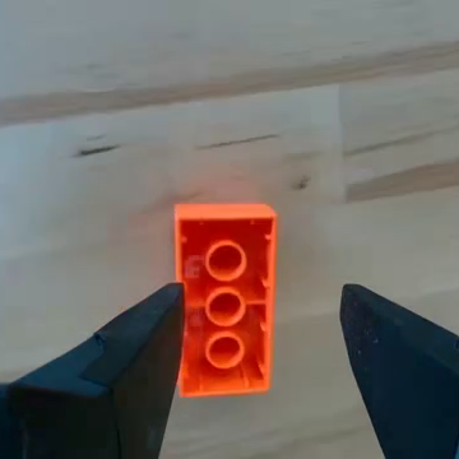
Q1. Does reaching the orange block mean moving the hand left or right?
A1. I'm going with left.

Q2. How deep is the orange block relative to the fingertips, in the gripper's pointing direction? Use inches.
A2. Still 0.9 inches.

